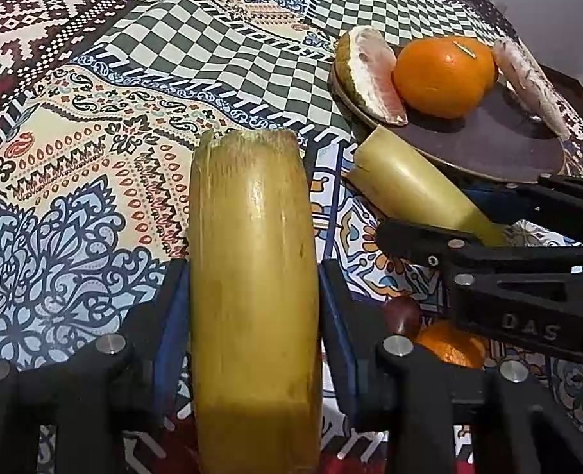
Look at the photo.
**please estimate depth for the yellow-green cut sugarcane stalk located at (253, 270)
I need it in centimetres. Tell me briefly.**
Somewhere near 10.0 cm.

**What depth does the camera see the patchwork-clothed counter located at (32, 142) at (centimetres)? Tell me briefly.**
Maybe 15.5 cm.

**Measure the patchwork-clothed counter located at (32, 142) to the surface at (183, 323), straight line. I need it in centimetres. Tell me briefly.**
12.8 cm or so.

